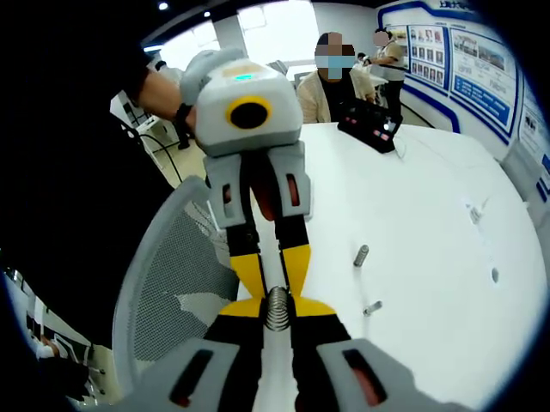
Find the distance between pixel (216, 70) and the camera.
87 millimetres.
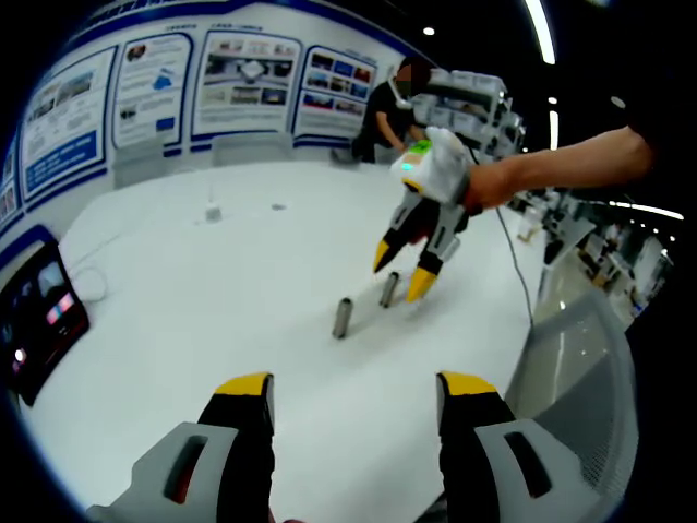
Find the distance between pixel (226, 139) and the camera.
841 millimetres.
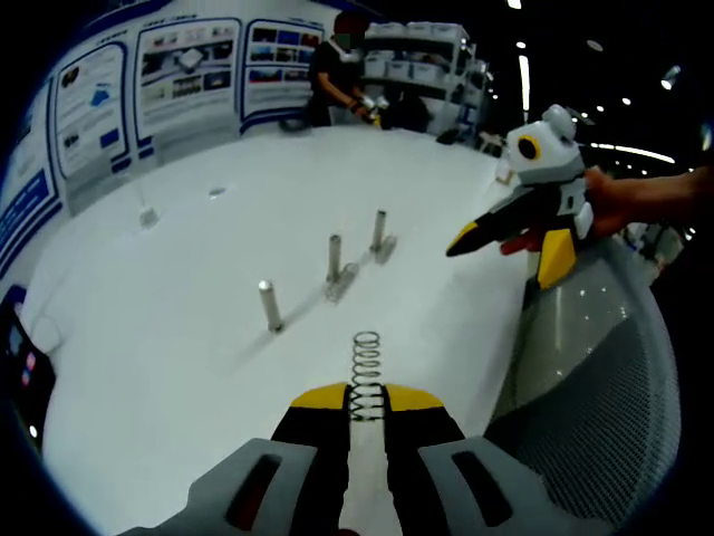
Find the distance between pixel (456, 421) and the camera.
161 millimetres.
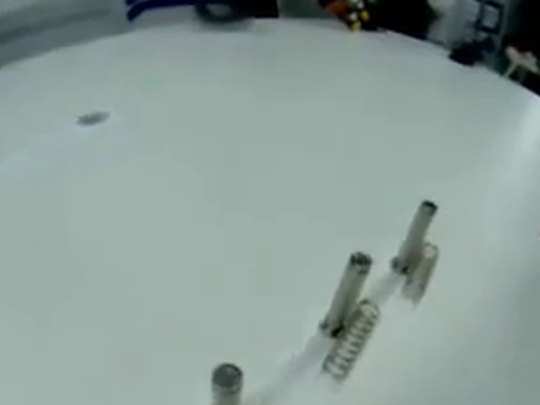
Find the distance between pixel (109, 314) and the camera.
196 millimetres.
